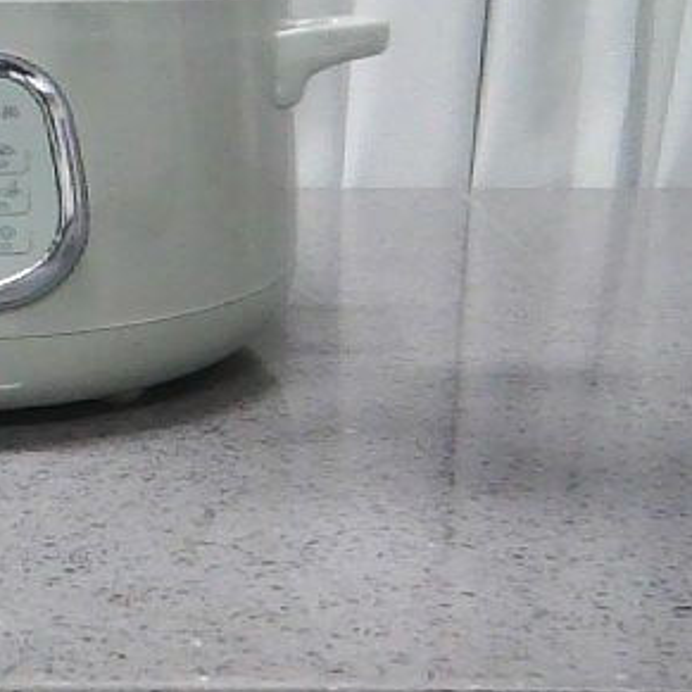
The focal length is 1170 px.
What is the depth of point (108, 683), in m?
0.252
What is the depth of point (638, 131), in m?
0.845
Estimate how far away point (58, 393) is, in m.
0.370
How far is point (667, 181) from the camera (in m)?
0.835
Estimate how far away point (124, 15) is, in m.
0.338
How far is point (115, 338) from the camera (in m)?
0.366
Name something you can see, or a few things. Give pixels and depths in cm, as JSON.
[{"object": "white curtain", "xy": [495, 65], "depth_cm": 80.2}]
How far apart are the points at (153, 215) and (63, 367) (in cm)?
5.4
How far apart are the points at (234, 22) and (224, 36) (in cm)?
0.6
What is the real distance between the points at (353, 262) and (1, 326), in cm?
54.3
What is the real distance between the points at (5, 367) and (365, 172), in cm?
53.9
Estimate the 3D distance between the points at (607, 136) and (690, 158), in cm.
5.9
